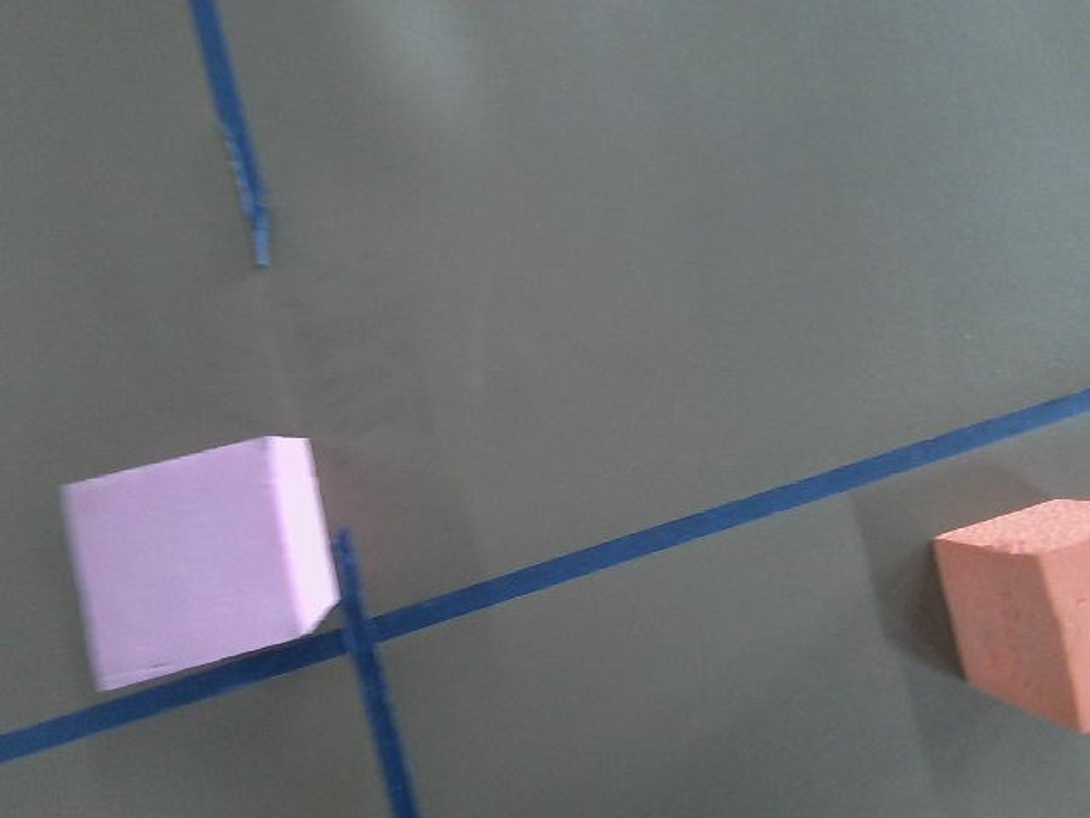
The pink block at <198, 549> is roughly 3 in across.
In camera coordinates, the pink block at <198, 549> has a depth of 9 in.
